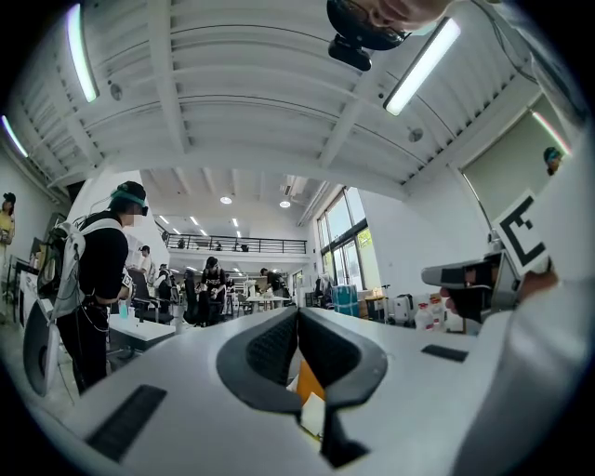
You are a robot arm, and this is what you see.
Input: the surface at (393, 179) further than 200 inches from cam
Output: no
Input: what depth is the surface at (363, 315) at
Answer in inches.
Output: Looks like 120.0 inches.
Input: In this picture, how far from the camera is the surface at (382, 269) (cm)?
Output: The surface at (382, 269) sits about 315.0 centimetres away.
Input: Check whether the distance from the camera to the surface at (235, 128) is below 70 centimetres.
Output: no
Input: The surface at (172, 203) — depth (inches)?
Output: Looks like 219.0 inches.
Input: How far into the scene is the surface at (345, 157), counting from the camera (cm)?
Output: 195.0 centimetres or so.
